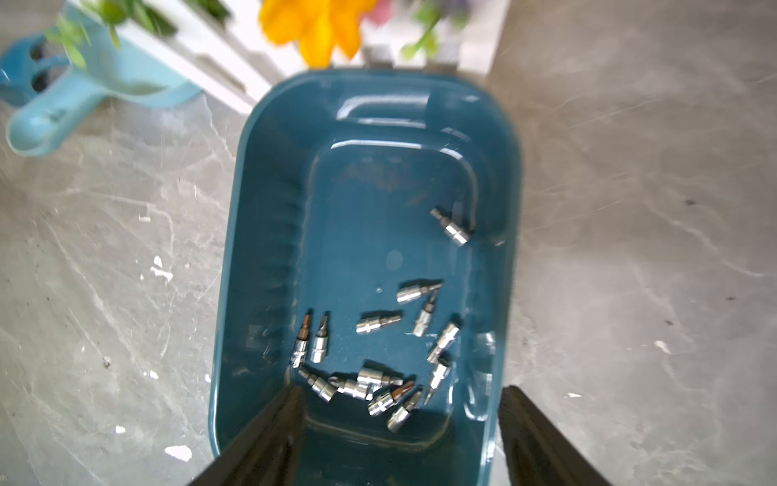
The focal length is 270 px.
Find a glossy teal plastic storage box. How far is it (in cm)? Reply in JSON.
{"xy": [365, 147], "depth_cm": 22.0}
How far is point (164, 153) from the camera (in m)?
0.25
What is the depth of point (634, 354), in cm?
19.5
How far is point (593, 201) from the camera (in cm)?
20.1
